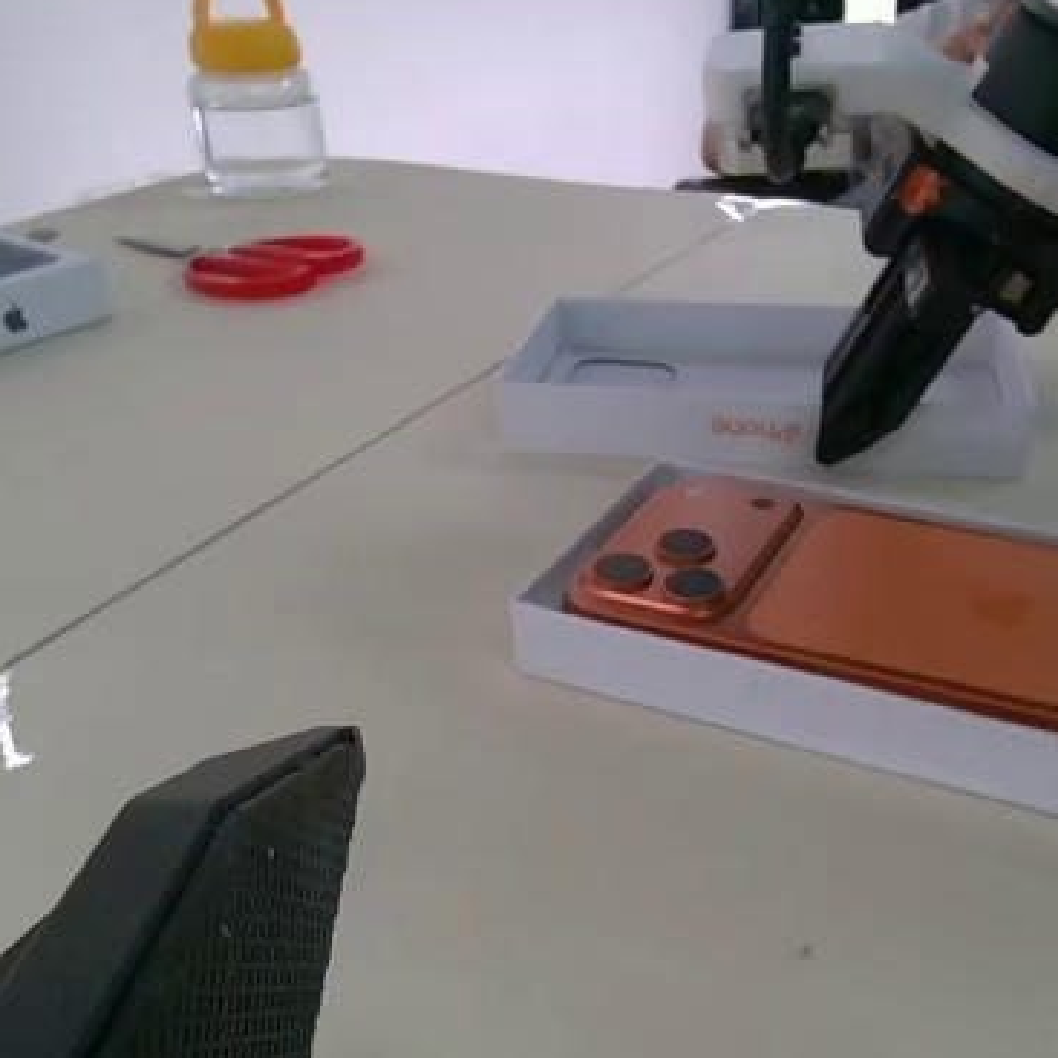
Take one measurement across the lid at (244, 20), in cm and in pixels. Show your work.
Physical span ~ 5.4 cm
Opposite edges: (194, 20), (286, 20)
Apparent span = 286 - 194 = 92 px
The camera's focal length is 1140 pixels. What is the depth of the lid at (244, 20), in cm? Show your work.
Distance from the camera = focal length * physical span / apparent span = 1140 * 5.4 / 92 = 66.9 cm
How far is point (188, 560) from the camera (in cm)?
33.9
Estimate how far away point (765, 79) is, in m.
0.288
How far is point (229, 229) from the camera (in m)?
0.668
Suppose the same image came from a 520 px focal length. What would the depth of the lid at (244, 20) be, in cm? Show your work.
Distance from the camera = focal length * physical span / apparent span = 520 * 5.4 / 92 = 30.5 cm
